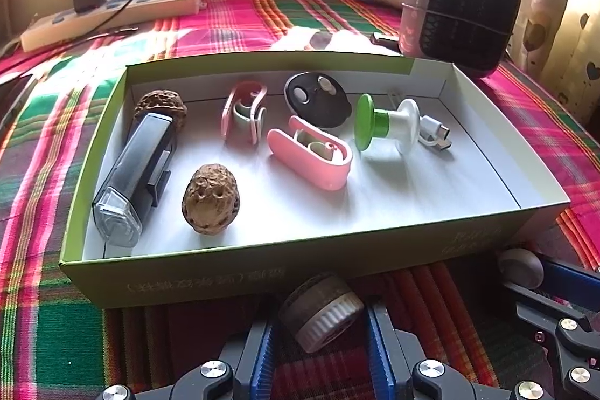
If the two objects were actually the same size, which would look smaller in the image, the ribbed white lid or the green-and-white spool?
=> the green-and-white spool
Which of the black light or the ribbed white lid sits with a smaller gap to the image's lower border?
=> the ribbed white lid
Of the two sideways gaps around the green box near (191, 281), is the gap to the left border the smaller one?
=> yes
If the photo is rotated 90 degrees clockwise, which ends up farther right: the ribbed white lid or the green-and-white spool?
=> the green-and-white spool
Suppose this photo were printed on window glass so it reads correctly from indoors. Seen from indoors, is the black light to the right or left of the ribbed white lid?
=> left
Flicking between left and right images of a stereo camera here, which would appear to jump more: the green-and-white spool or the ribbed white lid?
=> the ribbed white lid
